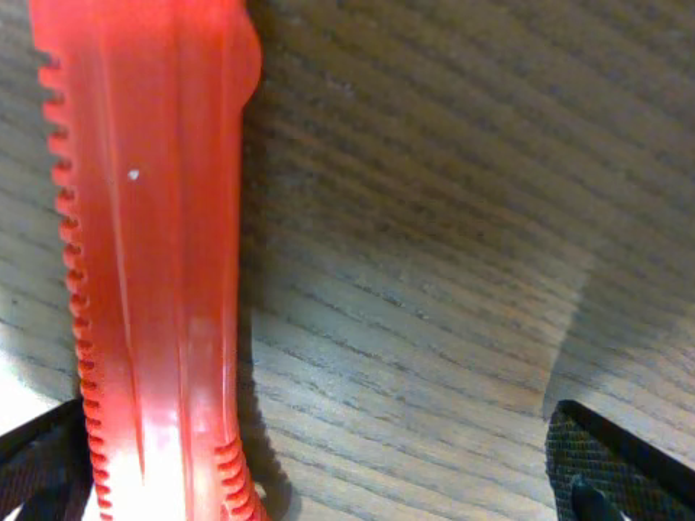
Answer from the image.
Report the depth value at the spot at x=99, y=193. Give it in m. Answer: 0.060 metres
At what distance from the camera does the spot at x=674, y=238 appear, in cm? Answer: 8.4 centimetres
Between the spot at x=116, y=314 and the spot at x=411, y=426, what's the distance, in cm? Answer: 6.5 centimetres
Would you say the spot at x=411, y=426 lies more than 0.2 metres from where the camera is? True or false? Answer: False
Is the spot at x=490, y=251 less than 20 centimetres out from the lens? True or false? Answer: True
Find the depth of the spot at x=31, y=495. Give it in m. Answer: 0.075 metres
